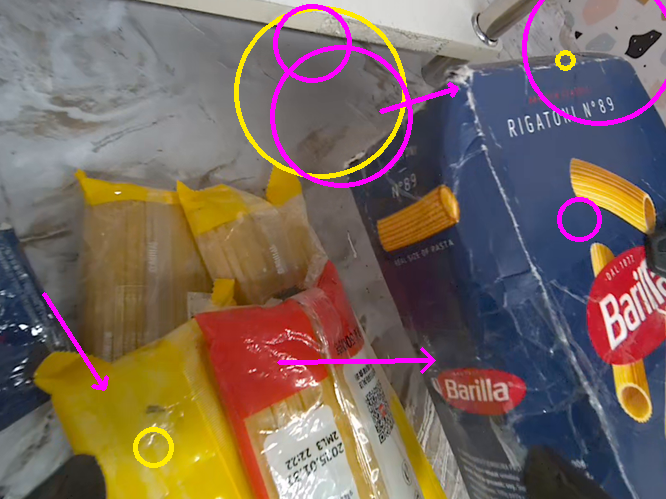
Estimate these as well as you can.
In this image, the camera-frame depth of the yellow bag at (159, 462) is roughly 17cm.
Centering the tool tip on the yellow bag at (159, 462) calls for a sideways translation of 6cm left.
